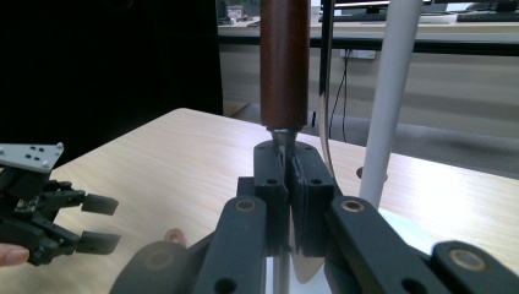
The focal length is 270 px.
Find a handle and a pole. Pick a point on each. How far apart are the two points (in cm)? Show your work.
Handle: pixel (284, 60), depth ≈ 9.3 cm
Pole: pixel (391, 92), depth ≈ 18.2 cm
Gap across the image ≈ 8.3 cm
Depth gap = 18.2 − 9.3 = 8.9 cm
Distance = √(gap across the image² + depth gap²) = √(8.3² + 8.9²) = 12.2 cm
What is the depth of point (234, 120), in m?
0.661
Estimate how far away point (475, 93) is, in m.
1.217
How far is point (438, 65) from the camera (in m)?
1.239
